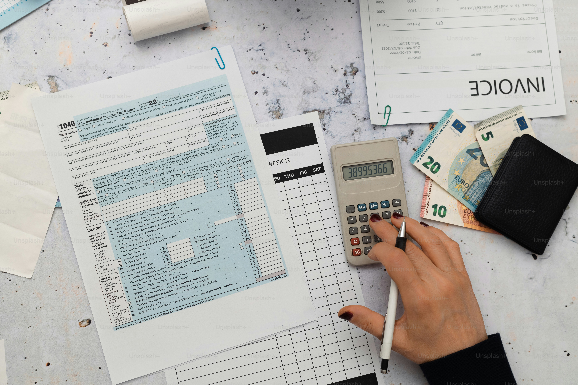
Query: With the gripper opened to 6 inches, will the calculator fit between the fingers? Write 1 for yes and 0 for no.
Result: 1
Query: Can u tell how long the calculator is
Round it.
Result: 5 inches.
Query: What is the Euclidean distance between the calculator @ x=367, y=191 and the white ballpoint pen @ x=391, y=309? Round it.
Result: 5 inches.
Query: Estimate how far from the lens the white ballpoint pen is. Round it.
Result: 16 inches.
Query: Give me a length estimate for the white ballpoint pen. Round it.
Result: 6 inches.
